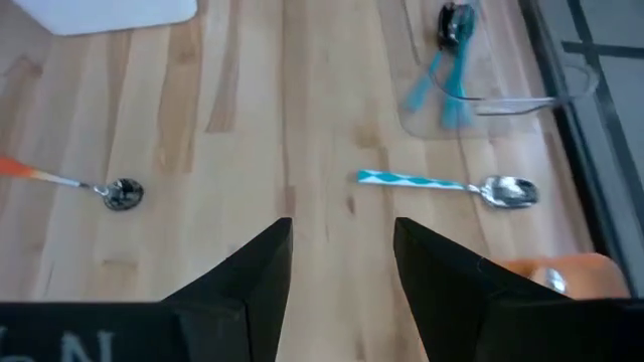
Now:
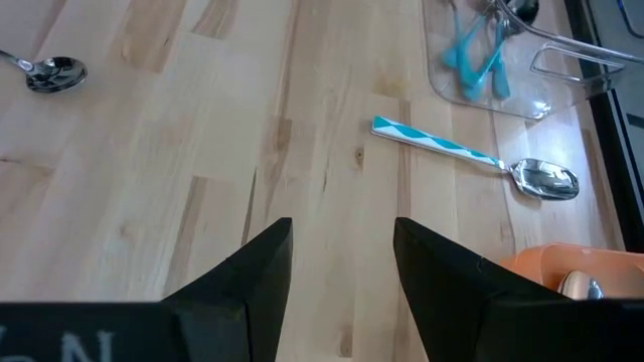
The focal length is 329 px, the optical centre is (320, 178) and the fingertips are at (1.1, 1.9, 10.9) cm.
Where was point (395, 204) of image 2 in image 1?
[385, 237]
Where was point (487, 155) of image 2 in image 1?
[455, 182]
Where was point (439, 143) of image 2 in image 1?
[413, 181]
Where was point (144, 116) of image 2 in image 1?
[187, 208]
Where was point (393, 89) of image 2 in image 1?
[372, 140]
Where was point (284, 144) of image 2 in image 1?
[291, 207]
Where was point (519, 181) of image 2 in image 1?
[487, 198]
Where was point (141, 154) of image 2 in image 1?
[191, 238]
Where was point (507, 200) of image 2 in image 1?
[479, 215]
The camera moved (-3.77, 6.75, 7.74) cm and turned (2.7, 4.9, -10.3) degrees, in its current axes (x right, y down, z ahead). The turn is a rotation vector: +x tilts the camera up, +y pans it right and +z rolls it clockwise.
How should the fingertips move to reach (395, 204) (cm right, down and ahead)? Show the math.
Match in image 1: (385, 237)
Lens distortion: small
With the camera's turn undone = (385, 237) rotated by (-2.7, -4.9, 10.3) degrees = (344, 260)
Shift in y = 260 - 204 = 56 px
Pixels from centre = 260 - 178 = 82 px
Depth = (focal length * move down - pixels from centre * move ahead) / shift = (329 * 6.75 - 82 * 7.74) / 56 = (2220.75 - 634.68) / 56 = 1586.07 / 56 = 28.3 cm
Right of the camera = (x - centre x) * depth / focal length = (395 - 320) * 28.3 / 329 = 6.5 cm
Down from the camera = (y - centre y) * depth / focal length = (204 - 178) * 28.3 / 329 = 2.2 cm
Offset = (right, down, depth) - fingertips = (6.5, 2.2, 28.3) - (1.1, 1.9, 10.9) = (5.4, 0.3, 17.4) cm
If I closed now, would that point be between the fingertips? no
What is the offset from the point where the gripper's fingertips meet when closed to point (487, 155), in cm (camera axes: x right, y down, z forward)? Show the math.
Match in image 1: (455, 182)
Lens distortion: small
With the camera's turn undone = (455, 182) rotated by (-2.7, -4.9, 10.3) degrees = (420, 218)
Shift in x = 420 - 487 = -67 px
Pixels from centre = 420 - 320 = 100 px
Depth = (focal length * move right - pixels from centre * move ahead) / shift = (329 * (-3.77) - 100 * 7.74) / (-67) = (-1240.33 - 774) / (-67) = -2014.33 / (-67) = 30.1 cm
Right of the camera ~ 15.5 cm
Down from the camera ~ -2.1 cm
Offset = (right, down, depth) - fingertips = (15.5, -2.1, 30.1) - (1.1, 1.9, 10.9) = (14.4, -4.0, 19.2) cm
If I closed now, would that point be between the fingertips? no
